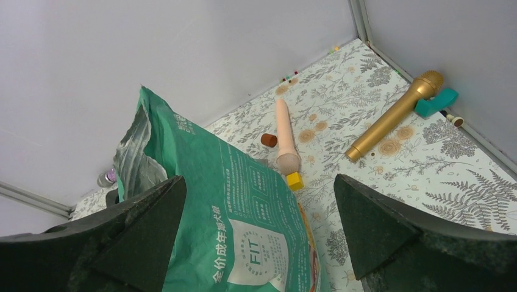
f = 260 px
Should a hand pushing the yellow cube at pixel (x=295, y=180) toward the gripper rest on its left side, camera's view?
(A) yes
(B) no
B
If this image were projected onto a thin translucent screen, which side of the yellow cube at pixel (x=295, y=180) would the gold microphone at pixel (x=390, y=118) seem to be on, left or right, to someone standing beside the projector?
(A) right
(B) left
A
